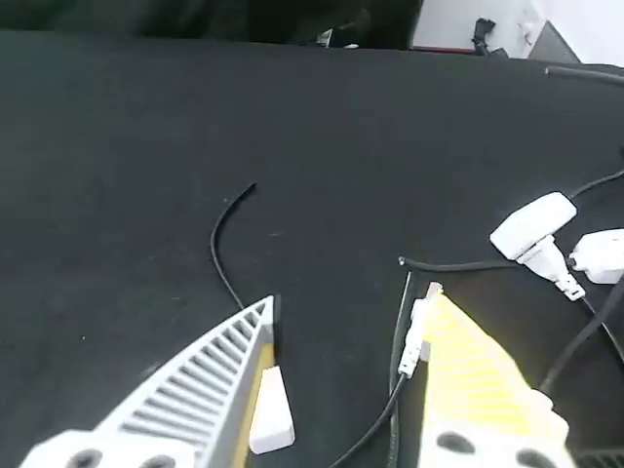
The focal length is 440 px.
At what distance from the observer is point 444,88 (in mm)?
371

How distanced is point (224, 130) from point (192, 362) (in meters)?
0.253

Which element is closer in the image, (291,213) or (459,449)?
(459,449)

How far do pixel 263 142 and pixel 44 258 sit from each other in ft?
0.518

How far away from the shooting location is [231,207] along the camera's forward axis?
28.5 centimetres

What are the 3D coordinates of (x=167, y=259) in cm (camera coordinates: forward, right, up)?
(25.9, -7.9, -1.7)

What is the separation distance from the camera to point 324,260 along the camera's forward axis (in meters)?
0.265

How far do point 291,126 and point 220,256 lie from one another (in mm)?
125

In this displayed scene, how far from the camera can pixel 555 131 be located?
34.7 cm

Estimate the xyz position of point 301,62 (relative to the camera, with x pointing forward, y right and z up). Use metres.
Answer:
(0.382, -0.001, 0.144)

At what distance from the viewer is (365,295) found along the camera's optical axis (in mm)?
252

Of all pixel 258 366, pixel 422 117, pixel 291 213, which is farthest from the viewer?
pixel 422 117

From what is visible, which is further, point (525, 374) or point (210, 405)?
point (525, 374)

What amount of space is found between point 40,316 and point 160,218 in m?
0.083

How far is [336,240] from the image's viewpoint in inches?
10.79

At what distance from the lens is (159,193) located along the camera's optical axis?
0.943 feet

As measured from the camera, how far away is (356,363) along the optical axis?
229 mm

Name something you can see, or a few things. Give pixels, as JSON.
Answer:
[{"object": "slim plug", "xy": [414, 335]}]
